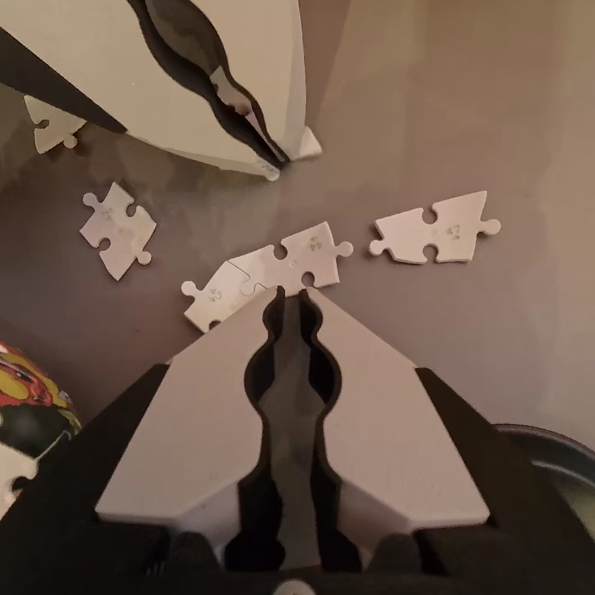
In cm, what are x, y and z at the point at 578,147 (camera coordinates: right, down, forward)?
(10.0, -5.2, 15.1)

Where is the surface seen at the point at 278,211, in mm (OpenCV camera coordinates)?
(-8, -33, 163)

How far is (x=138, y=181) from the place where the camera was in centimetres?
17.2

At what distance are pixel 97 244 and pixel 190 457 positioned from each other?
0.128 metres

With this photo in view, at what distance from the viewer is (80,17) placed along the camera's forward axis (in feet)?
0.334

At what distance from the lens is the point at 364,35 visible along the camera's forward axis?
0.168m

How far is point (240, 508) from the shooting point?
0.067 m

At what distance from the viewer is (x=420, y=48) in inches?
6.48

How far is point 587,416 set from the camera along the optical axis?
137mm

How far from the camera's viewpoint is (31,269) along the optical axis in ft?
0.568

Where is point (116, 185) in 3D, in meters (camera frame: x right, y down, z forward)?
(-0.075, -0.045, 0.170)

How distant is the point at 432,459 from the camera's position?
0.071 meters

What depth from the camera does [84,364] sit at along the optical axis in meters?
0.164
